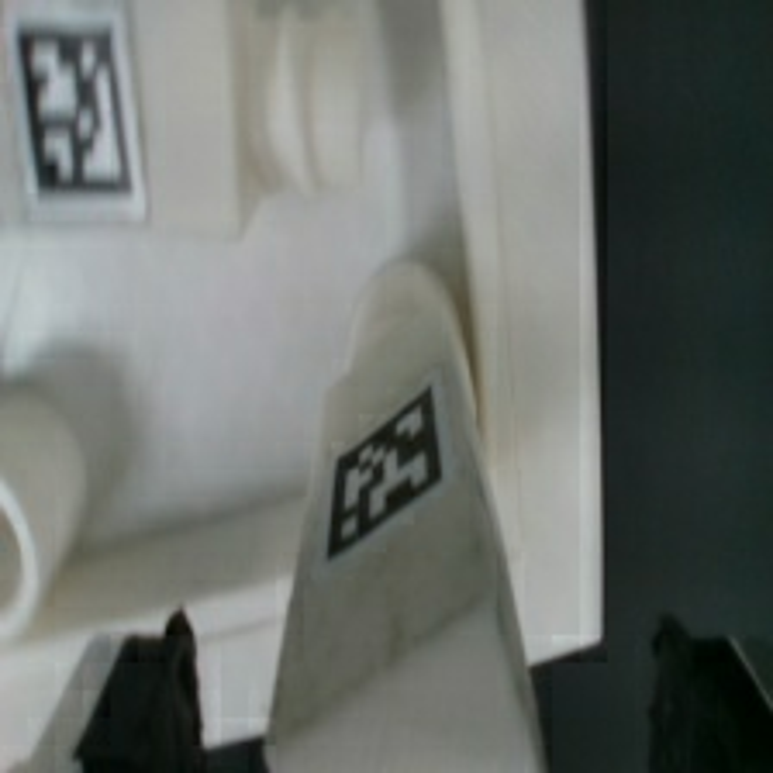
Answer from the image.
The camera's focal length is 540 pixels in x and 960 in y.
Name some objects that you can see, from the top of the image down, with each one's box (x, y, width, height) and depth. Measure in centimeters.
1. white plastic part: [0, 0, 366, 235]; 11.1 cm
2. white plastic tray: [0, 0, 600, 770]; 15.4 cm
3. white plastic part: [266, 266, 279, 507]; 6.6 cm
4. white plastic tube: [0, 393, 86, 249]; 14.5 cm

